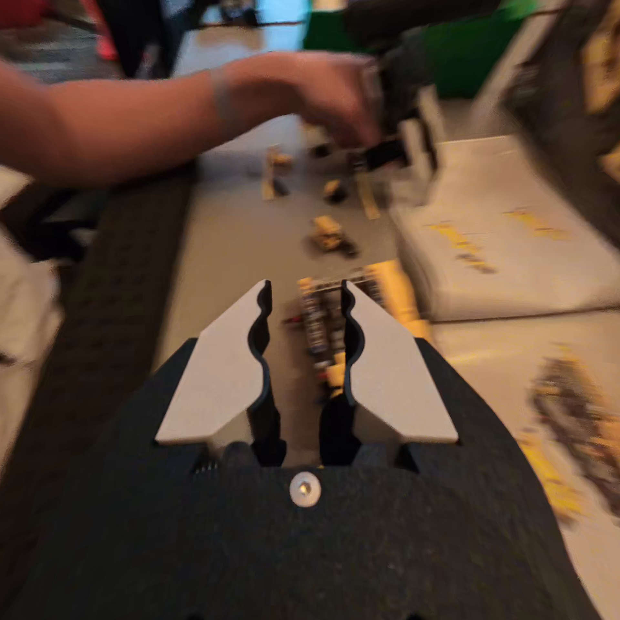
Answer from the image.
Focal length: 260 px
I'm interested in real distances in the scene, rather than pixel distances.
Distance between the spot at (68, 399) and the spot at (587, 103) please Around 0.622 m, point to point.
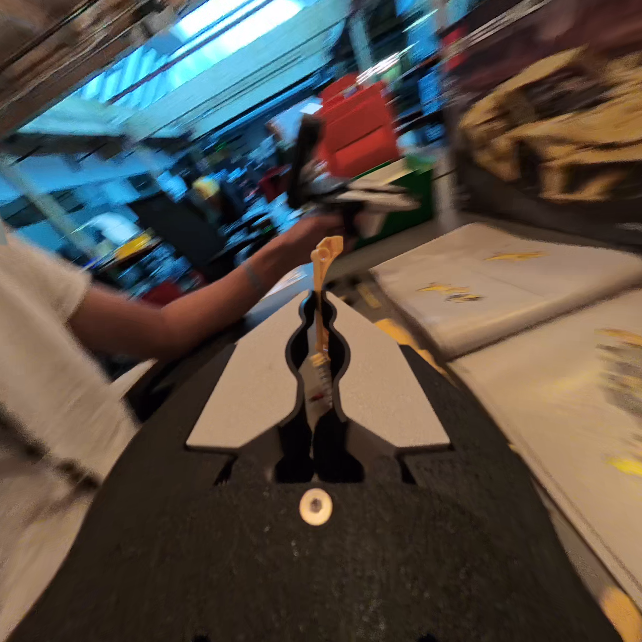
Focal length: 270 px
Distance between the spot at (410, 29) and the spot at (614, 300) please Around 6.348 m, point to point.
